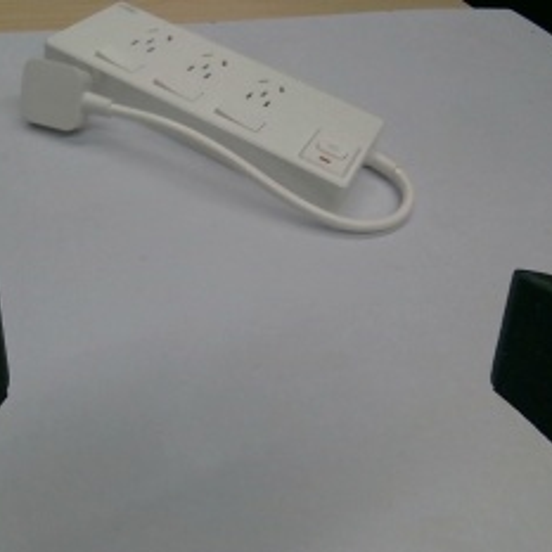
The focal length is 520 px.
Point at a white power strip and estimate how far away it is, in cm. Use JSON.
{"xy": [280, 129], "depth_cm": 31.2}
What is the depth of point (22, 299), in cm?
23.2
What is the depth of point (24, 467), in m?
0.189
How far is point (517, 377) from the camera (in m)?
0.090
